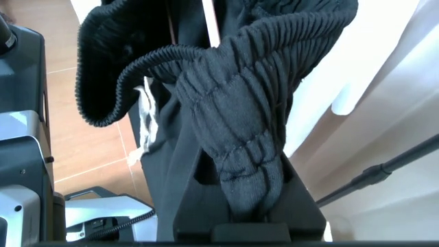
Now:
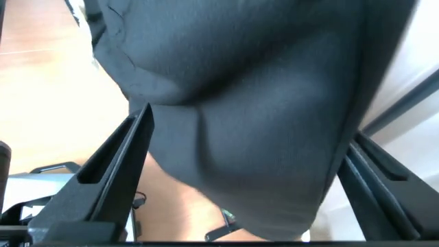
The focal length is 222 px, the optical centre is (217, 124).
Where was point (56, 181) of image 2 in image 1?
[85, 207]
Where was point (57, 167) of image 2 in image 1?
[85, 192]
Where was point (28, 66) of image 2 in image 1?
hidden
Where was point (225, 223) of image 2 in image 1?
hidden
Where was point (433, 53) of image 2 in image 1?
out of view
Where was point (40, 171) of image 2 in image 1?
[69, 198]
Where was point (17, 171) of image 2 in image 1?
hidden
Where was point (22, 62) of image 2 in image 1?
hidden
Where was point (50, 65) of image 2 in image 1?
[62, 87]
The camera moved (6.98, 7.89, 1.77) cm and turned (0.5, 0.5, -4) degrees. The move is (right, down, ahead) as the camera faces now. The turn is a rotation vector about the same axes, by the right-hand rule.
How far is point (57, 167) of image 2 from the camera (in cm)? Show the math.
Match in image 1: (85, 192)
Lens distortion: small
Corrected for the turn = (85, 192) rotated by (-0.5, -0.5, 4) degrees = (77, 185)
Parallax in x = 77 − 57 = 20 px
Pixels from centre = 77 − 217 = -140 px
Depth = (focal length × move right − pixels from centre × move ahead) ÷ parallax = (222 × 6.98 − (-140) × 1.77) ÷ 20 = (1549.56 − (-247.8)) ÷ 20 = 1797.36 ÷ 20 = 89.9 cm
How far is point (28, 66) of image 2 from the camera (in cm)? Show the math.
Match in image 1: hidden, so can't triangulate
Depth by eye ≈ 136.4 cm
